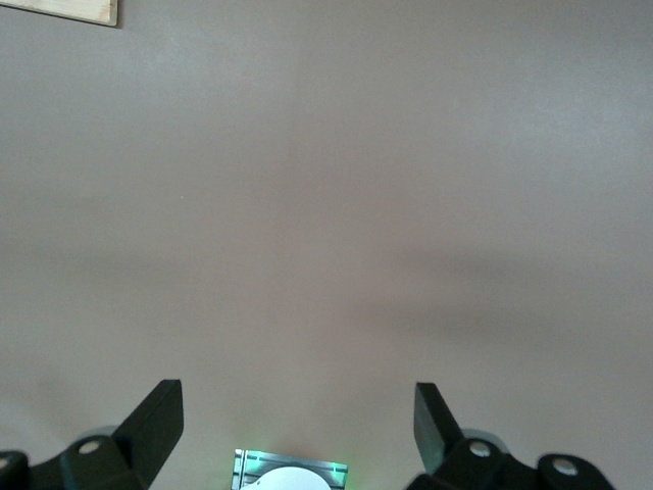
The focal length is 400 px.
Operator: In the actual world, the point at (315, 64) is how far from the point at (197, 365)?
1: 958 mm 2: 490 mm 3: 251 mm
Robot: 2
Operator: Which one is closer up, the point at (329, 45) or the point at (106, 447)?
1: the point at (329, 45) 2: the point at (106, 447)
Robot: 2
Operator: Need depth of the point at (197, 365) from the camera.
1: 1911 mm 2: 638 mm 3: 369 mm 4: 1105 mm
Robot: 2
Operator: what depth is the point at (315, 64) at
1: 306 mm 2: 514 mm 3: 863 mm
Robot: 2
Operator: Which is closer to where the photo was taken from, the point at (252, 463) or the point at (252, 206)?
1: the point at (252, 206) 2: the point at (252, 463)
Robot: 1
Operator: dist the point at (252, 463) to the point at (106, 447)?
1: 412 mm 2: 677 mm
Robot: 2
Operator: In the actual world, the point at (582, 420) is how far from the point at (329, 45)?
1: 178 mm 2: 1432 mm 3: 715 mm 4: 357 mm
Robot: 3
